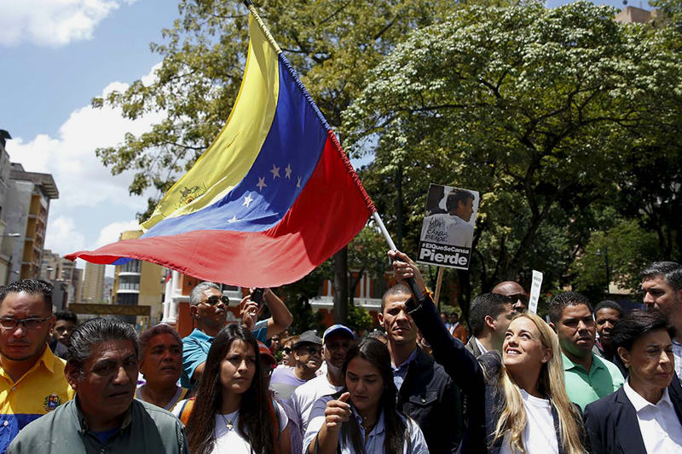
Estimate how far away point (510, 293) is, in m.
5.637
